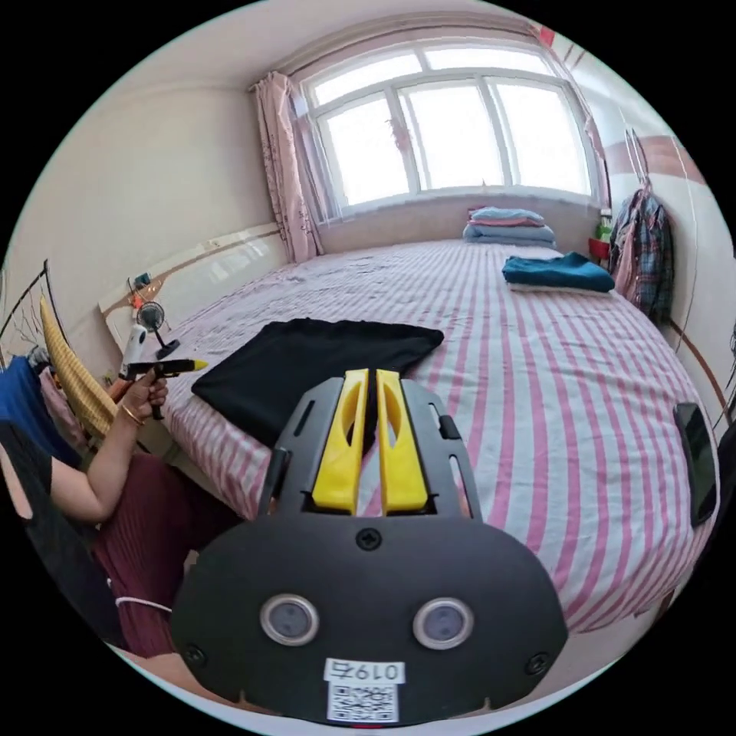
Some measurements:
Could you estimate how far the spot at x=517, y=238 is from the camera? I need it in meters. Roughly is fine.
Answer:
1.33
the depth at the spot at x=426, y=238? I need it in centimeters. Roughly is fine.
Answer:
221
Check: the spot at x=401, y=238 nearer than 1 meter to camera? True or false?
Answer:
false
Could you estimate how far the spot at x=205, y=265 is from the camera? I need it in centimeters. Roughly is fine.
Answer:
183
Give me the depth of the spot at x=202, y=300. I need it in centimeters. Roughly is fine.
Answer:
187
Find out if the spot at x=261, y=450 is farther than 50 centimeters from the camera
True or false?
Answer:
false
